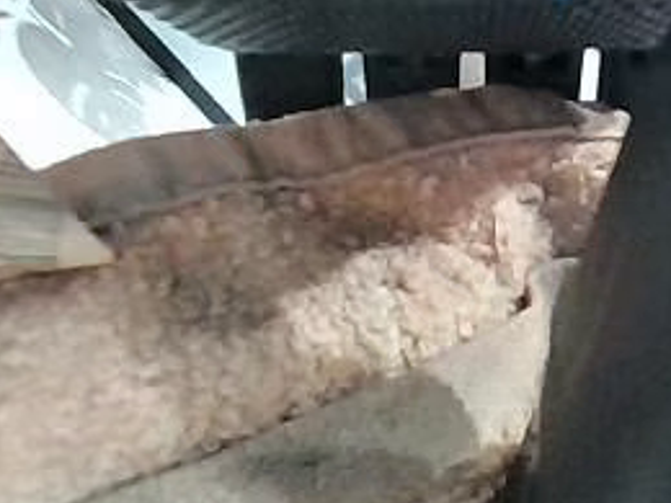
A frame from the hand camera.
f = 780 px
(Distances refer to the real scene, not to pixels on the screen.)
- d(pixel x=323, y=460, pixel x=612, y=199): 5 cm
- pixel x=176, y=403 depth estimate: 10 cm
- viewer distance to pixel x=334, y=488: 9 cm
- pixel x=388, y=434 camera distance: 9 cm
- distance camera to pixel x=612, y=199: 7 cm
